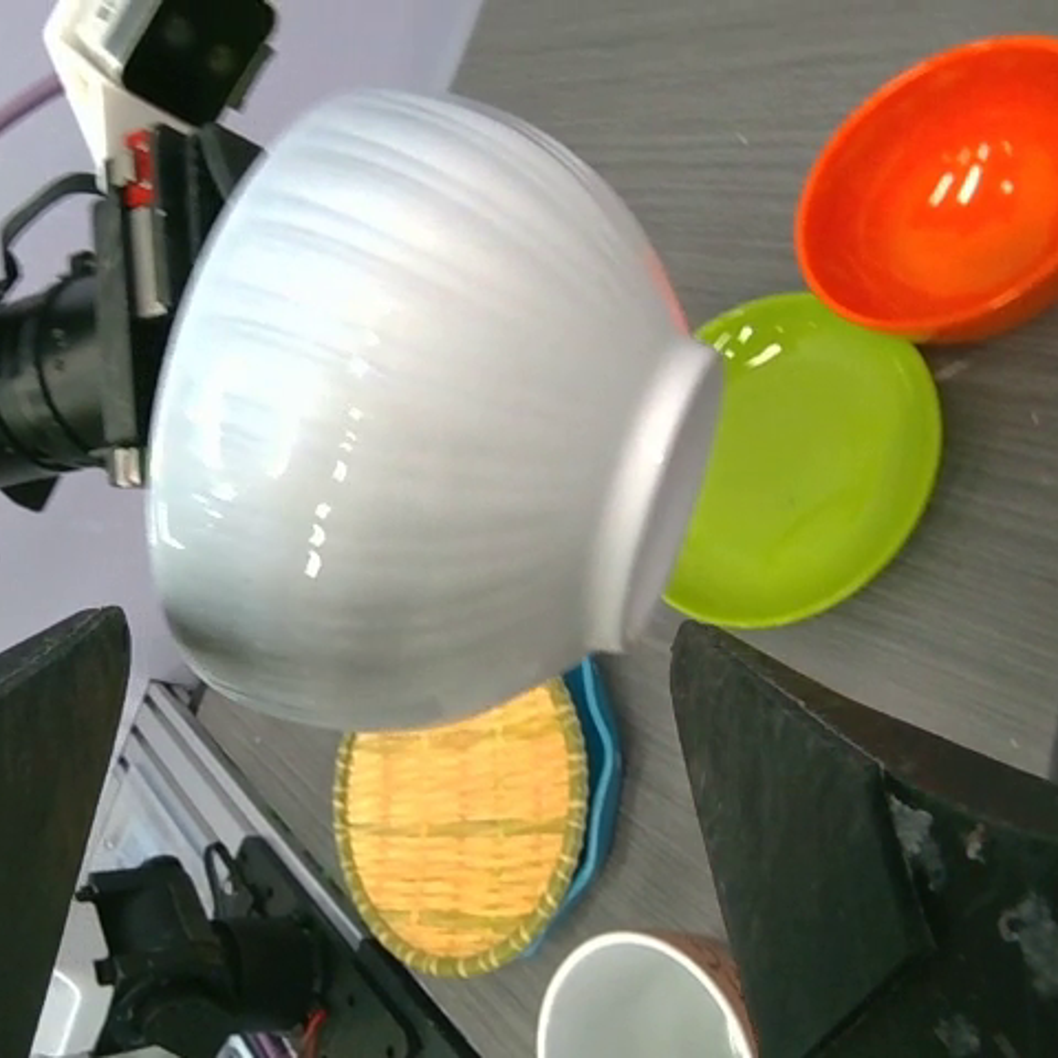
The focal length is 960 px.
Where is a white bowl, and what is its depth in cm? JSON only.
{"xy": [435, 413], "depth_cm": 13.1}
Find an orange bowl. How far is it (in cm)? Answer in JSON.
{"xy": [966, 181], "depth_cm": 36.4}
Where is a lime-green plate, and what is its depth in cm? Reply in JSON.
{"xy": [829, 428], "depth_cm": 40.7}
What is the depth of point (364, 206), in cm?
13.4
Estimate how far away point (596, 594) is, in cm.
14.8
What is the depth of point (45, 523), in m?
0.714
